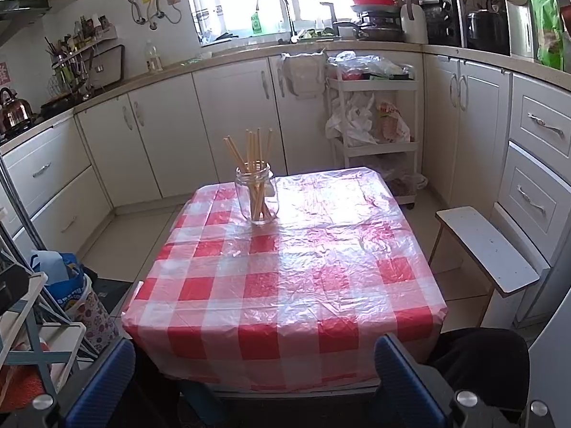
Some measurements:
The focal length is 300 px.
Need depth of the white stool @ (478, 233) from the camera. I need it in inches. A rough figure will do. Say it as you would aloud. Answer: Twenty-seven inches.
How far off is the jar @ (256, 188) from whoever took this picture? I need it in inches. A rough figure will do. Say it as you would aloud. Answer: Twenty-two inches.
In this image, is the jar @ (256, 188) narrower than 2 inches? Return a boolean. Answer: False
